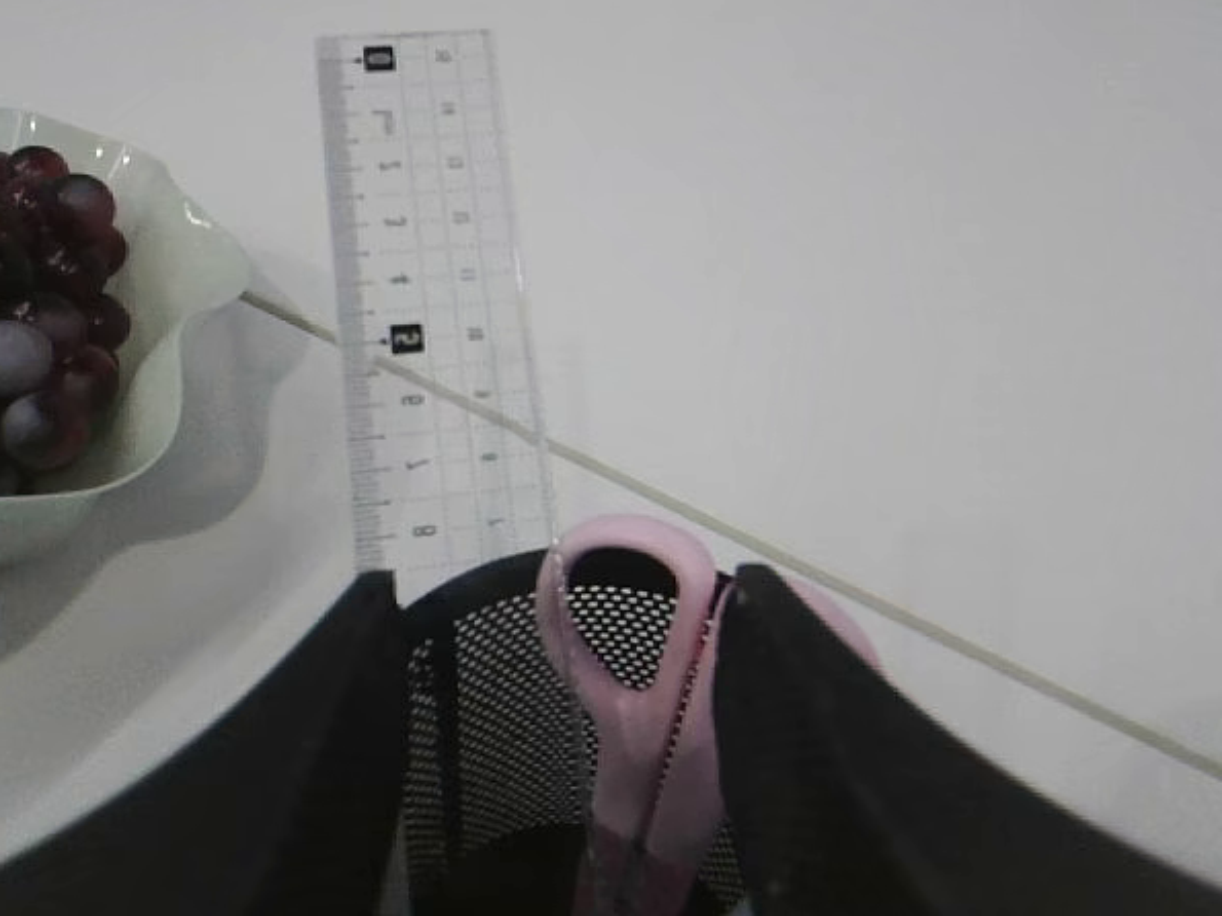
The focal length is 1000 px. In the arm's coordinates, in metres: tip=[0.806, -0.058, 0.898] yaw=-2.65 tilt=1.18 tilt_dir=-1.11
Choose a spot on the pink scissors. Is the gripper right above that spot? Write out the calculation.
Pink scissors: pixel (627, 754)
Spot straight below the gripper: (514, 873)
Offset right in the picture ≈ 0.015 m
Offset up in the picture ≈ 0.000 m
Picture right, in the arm's axes = (cos(yaw), sin(yaw)) = (cos(-2.65), sin(-2.65)) = (-0.882, -0.472)
Picture up, in the arm's axes = (-sin(yaw), cos(yaw)) = (0.472, -0.882)
Move = offset right · picture right + offset up · picture up = 0.015 · (-0.882, -0.472) + 0.000 · (0.472, -0.882) = (-0.013, -0.007) m
Target = tip + move = (0.806, -0.058) + (-0.013, -0.007) = (0.793, -0.065) m
Length of the move = √((-0.013)² + (-0.007)²) = 0.015 m
Lined up (within 0.02 m)? 0.015 < 0.02, so yes
